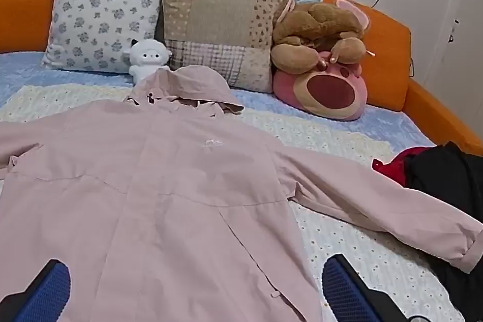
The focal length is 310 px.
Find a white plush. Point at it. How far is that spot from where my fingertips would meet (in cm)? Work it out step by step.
Where the fingertips would meet: pixel (200, 256), depth ≈ 12.9 cm
White plush: pixel (147, 60), depth ≈ 92.6 cm
Forward = object depth − fingertip depth = 92.6 − 12.9 = 79.7 cm
Right of the fingertips ≈ -16.0 cm
Down from the fingertips ≈ -38.0 cm
Total distance = √(forward² + right² + down²) = √(79.7² + (-16.0)² + (-38.0)²) = 89.7 cm
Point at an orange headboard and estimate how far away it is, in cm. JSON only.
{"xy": [9, 20], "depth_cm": 99.7}
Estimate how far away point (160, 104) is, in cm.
84.4
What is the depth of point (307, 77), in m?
0.953
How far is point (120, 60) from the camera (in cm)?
96.3
